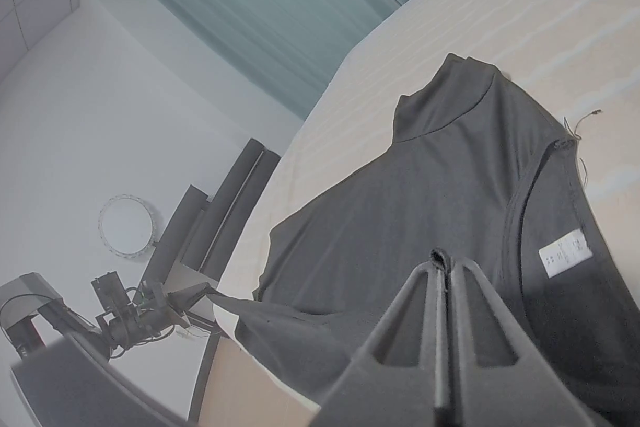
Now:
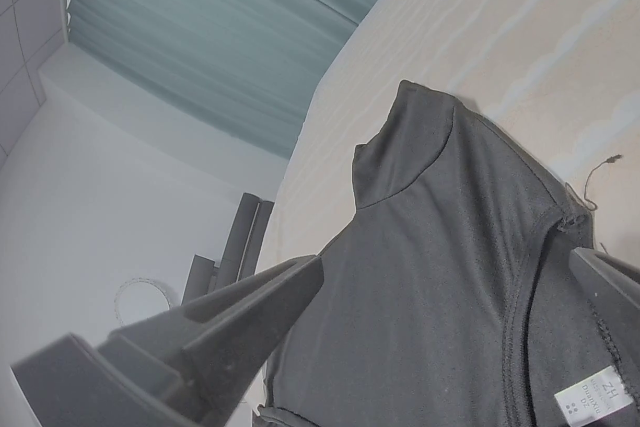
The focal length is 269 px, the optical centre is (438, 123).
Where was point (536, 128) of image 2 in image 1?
[550, 93]
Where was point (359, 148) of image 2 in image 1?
[403, 97]
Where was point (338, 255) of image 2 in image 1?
[366, 177]
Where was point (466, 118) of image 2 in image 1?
[502, 82]
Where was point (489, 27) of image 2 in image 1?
[529, 26]
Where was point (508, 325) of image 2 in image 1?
[511, 207]
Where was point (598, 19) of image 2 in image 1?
[607, 33]
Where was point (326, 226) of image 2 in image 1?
[352, 160]
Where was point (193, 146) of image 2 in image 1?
[214, 83]
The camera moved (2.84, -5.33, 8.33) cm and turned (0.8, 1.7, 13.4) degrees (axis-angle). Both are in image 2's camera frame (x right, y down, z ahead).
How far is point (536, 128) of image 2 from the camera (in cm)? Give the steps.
Match in image 1: (550, 93)
Lens distortion: small
Without the rotation = (550, 93) rotated by (-0.8, -1.7, -13.4) degrees = (531, 73)
Parallax in y = 73 - 128 = -55 px
Pixels from centre = 73 - 123 = -50 px
Depth = (focal length * move down - pixels from centre * move ahead) / parallax = (269 * (-5.33) - (-50) * 8.33) / (-55) = (-1433.77 - (-416.5)) / (-55) = -1017.27 / (-55) = 18.5 cm
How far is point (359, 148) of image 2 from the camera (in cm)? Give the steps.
Match in image 1: (403, 97)
Lens distortion: small
Without the rotation = (403, 97) rotated by (-0.8, -1.7, -13.4) degrees = (390, 110)
Parallax in y = 110 - 148 = -38 px
Pixels from centre = 110 - 123 = -13 px
Depth = (focal length * move down - pixels from centre * move ahead) / parallax = (269 * (-5.33) - (-13) * 8.33) / (-38) = (-1433.77 - (-108.29)) / (-38) = -1325.48 / (-38) = 34.9 cm
